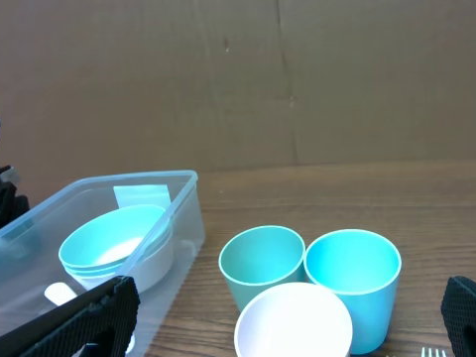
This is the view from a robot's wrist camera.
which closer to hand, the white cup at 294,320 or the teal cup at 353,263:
The white cup
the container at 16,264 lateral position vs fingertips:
295 mm to the left
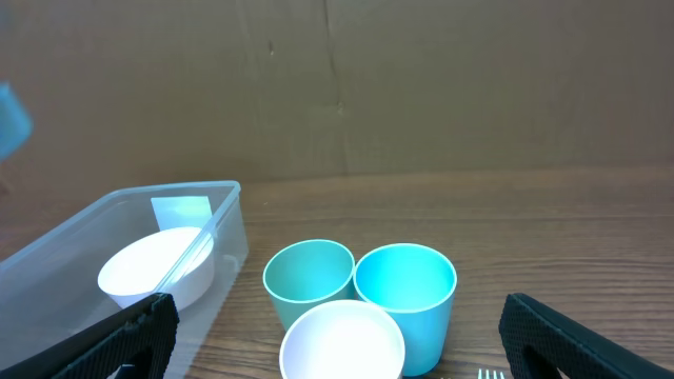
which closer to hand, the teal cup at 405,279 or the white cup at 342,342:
The white cup
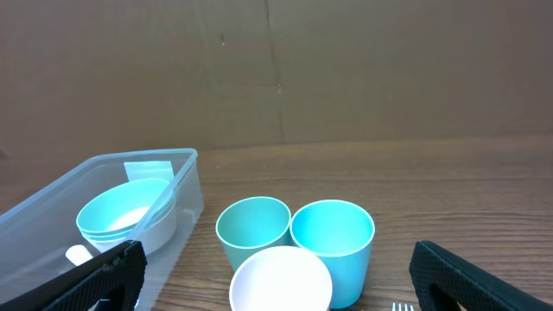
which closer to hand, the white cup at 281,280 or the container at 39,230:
The white cup
